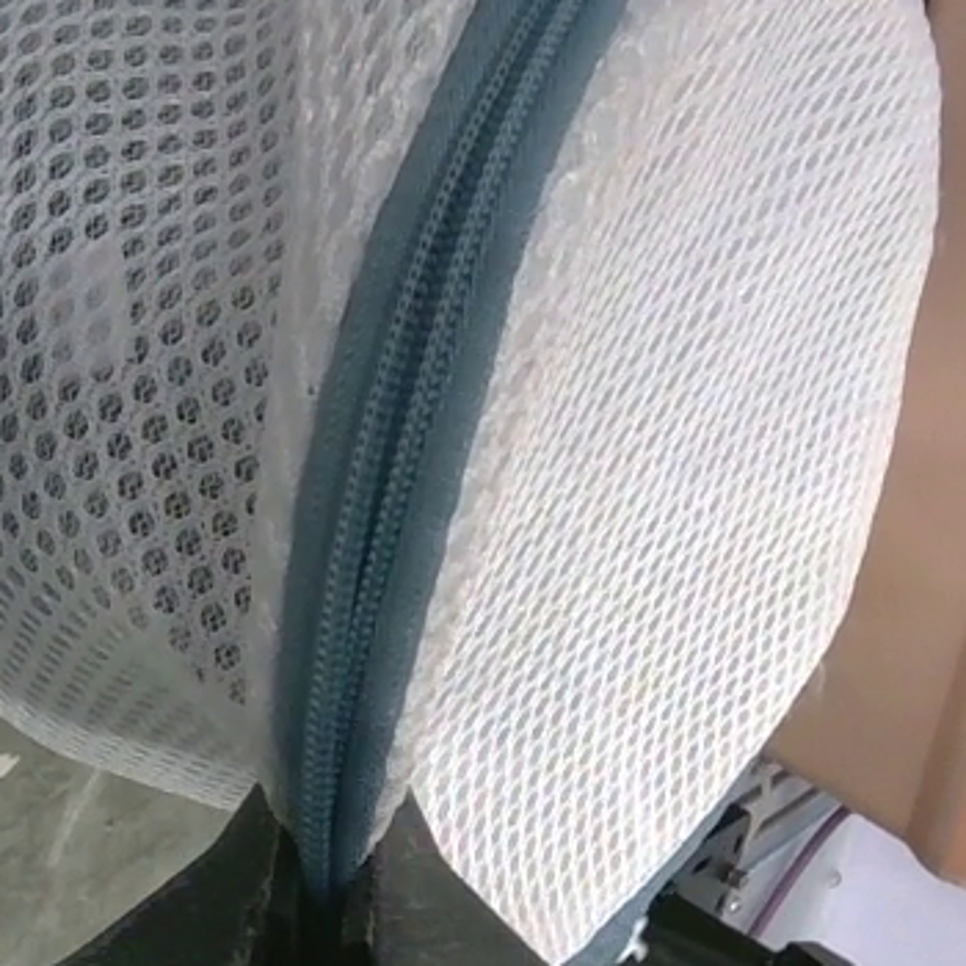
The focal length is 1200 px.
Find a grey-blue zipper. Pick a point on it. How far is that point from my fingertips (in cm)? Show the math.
Where the fingertips would meet: at (345, 777), depth ≈ 14.9 cm
Grey-blue zipper: at (401, 396), depth ≈ 10.2 cm
Forward = object depth − fingertip depth = 10.2 − 14.9 = -4.7 cm
Right of the fingertips ≈ 0.7 cm
Down from the fingertips ≈ -3.8 cm
Total distance = √(forward² + right² + down²) = √((-4.7)² + 0.7² + (-3.8)²) = 6.1 cm
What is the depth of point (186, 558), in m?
0.12
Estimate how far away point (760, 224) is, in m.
0.15
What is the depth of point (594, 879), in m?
0.18
